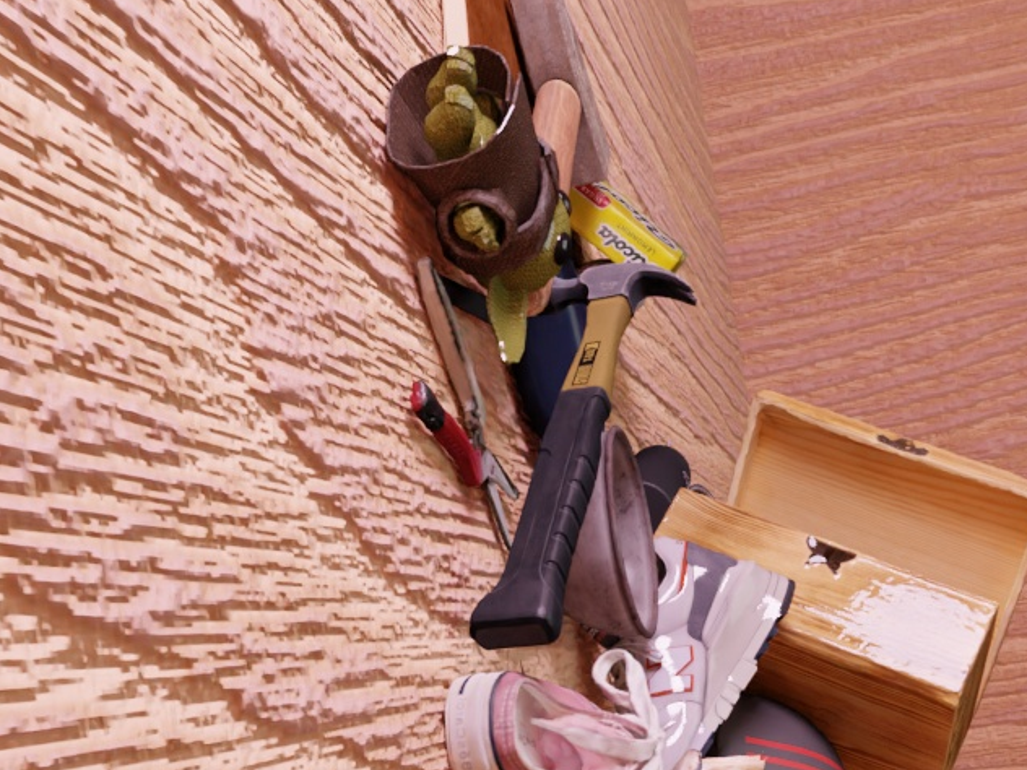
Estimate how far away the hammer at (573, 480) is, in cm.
88.3
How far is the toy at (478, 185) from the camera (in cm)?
84.2
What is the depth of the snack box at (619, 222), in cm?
128.4
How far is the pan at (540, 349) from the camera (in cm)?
100.6
